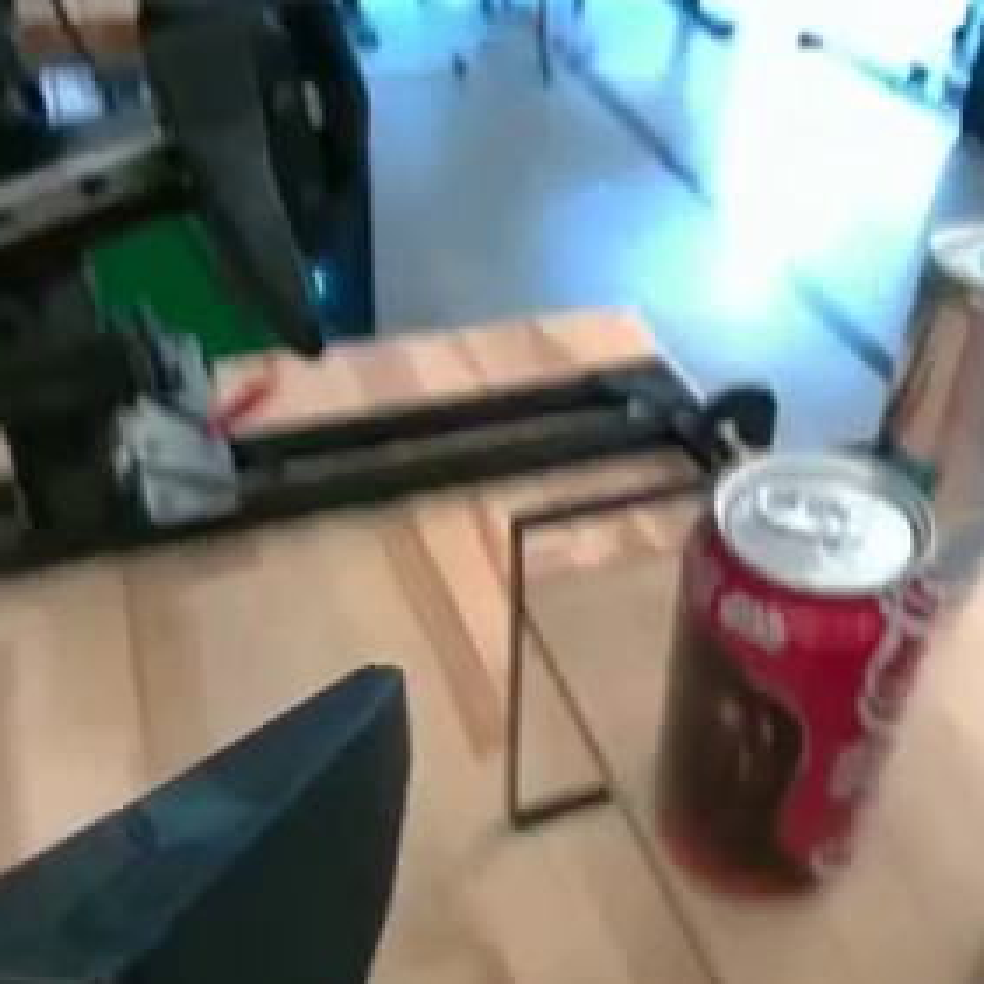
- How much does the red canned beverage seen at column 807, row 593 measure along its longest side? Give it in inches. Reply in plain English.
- close to 4.8 inches
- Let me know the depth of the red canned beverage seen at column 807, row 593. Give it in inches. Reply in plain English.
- The depth is 10.2 inches.
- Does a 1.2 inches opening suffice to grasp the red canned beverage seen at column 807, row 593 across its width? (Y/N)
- N
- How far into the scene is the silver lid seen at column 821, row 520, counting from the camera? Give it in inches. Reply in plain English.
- Approximately 10.9 inches.
